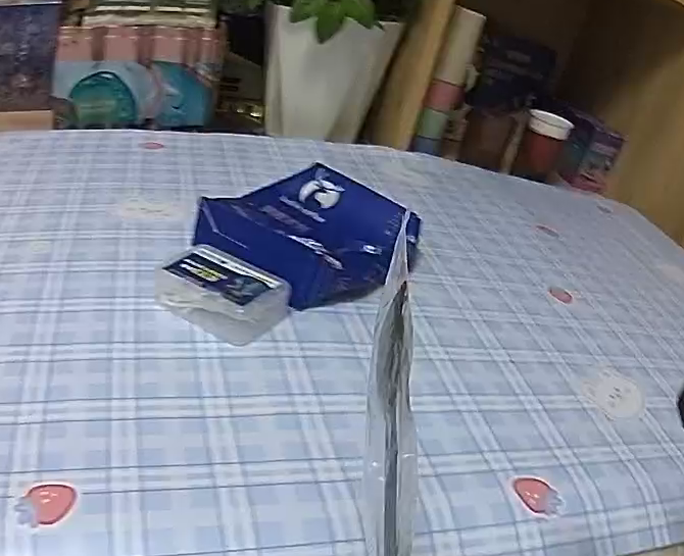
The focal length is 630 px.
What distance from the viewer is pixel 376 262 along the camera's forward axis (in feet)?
1.583

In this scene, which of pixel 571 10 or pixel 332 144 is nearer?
pixel 332 144

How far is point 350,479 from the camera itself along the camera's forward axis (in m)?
0.305

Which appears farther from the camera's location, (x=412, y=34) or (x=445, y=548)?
(x=412, y=34)

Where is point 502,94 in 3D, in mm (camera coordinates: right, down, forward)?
(278, -343, 1083)

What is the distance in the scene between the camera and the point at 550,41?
3.627ft

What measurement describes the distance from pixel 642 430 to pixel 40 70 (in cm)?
85.3

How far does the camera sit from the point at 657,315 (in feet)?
1.920

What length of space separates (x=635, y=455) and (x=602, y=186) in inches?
28.87

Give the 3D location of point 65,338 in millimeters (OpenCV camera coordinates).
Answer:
(-167, 29, 356)

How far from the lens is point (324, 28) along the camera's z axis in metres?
0.645

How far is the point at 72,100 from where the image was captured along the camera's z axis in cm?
68.7

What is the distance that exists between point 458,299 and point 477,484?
0.201m

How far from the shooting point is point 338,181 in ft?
1.791

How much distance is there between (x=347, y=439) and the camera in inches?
13.02

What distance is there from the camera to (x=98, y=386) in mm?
326

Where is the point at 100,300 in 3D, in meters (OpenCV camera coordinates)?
(-0.159, 0.009, 0.396)

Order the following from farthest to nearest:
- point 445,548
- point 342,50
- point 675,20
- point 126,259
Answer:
1. point 675,20
2. point 342,50
3. point 126,259
4. point 445,548

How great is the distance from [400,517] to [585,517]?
253mm

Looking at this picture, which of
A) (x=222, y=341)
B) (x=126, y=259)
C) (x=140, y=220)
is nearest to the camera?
(x=222, y=341)

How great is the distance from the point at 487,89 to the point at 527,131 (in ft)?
0.676

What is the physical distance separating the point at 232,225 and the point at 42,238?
0.505ft
